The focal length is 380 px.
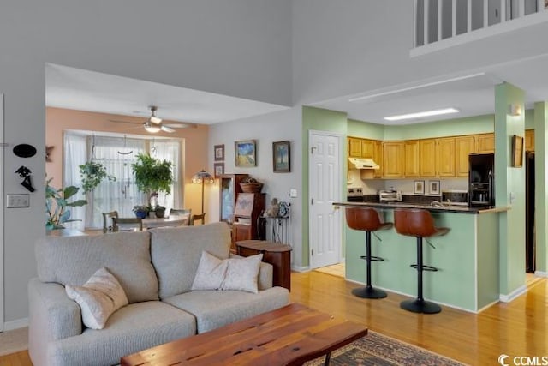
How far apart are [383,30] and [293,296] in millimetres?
3393

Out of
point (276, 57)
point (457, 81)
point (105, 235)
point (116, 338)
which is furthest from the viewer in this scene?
point (276, 57)

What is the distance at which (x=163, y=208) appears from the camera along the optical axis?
215 inches

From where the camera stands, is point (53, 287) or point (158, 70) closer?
point (53, 287)

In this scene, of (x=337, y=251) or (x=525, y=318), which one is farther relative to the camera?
(x=337, y=251)

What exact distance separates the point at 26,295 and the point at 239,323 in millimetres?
2437

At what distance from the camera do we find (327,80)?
5.23 meters

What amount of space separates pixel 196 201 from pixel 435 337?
5.29 m

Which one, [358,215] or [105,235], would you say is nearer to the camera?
[105,235]

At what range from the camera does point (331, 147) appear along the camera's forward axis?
6.03 metres

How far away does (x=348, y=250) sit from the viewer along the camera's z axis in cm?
502

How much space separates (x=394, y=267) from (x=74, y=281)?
345cm

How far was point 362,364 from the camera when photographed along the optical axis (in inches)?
108

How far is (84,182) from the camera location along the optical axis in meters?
6.33

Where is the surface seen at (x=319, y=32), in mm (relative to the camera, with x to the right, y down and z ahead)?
(653, -2148, 5359)

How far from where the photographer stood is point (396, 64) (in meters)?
4.45

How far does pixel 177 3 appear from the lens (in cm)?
451

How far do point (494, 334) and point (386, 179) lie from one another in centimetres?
474

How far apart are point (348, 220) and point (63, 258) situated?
3.05m

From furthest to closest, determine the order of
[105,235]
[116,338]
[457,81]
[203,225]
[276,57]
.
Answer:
[276,57] → [457,81] → [203,225] → [105,235] → [116,338]

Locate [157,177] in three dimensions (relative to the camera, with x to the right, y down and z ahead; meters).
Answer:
(-1.67, -0.07, 5.37)

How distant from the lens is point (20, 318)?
349 centimetres

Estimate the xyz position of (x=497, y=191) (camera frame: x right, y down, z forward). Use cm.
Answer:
(254, 10, 428)
